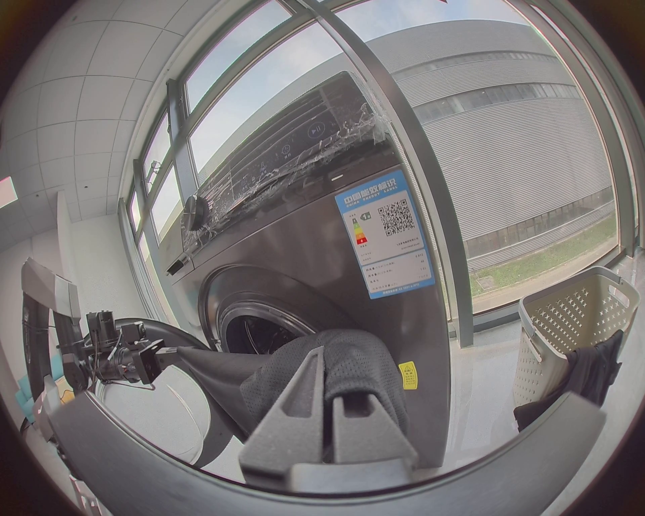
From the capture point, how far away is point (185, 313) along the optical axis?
0.404 m

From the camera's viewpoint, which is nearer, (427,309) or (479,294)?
(427,309)

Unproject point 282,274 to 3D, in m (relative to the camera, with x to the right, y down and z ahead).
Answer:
(-0.052, 0.021, 0.216)

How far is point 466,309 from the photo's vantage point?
58.4 centimetres

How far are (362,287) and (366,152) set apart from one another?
0.432 feet

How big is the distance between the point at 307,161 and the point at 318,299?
6.00 inches

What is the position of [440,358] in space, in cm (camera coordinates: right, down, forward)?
(13.8, 11.9, 16.3)

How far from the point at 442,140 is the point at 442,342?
0.773 meters

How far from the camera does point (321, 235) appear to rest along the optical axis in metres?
0.180

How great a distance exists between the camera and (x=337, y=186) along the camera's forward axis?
6.30 inches

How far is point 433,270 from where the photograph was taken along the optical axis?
0.483ft

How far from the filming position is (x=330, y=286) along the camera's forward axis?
193mm

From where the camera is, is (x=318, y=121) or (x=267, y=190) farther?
(x=267, y=190)

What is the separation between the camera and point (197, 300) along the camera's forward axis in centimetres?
33.5

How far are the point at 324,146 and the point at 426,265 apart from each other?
14.6 centimetres

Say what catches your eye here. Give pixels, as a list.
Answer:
- garment (352,365)

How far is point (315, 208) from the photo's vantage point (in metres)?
0.174

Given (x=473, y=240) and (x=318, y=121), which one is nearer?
(x=318, y=121)
